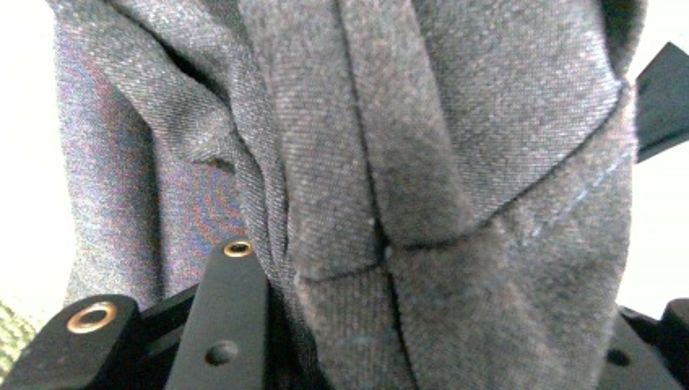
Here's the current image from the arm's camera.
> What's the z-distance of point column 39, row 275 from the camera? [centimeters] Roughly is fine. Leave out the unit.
32
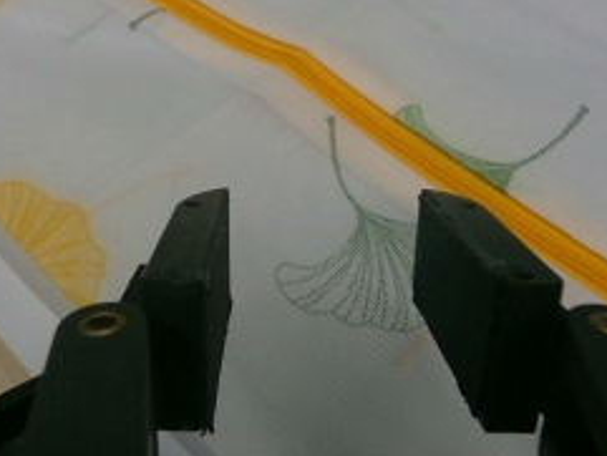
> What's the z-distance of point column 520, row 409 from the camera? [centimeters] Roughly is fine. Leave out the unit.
8
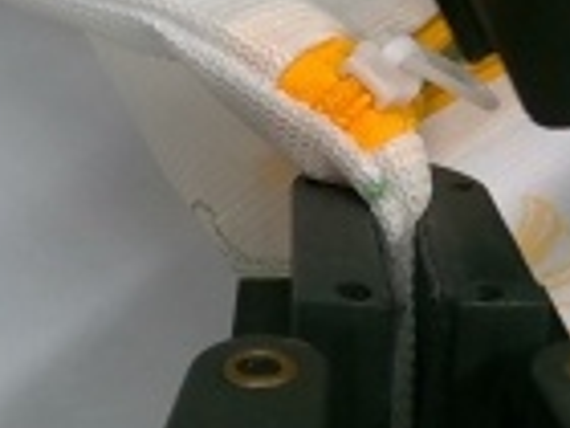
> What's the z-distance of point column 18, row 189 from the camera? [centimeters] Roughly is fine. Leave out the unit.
14
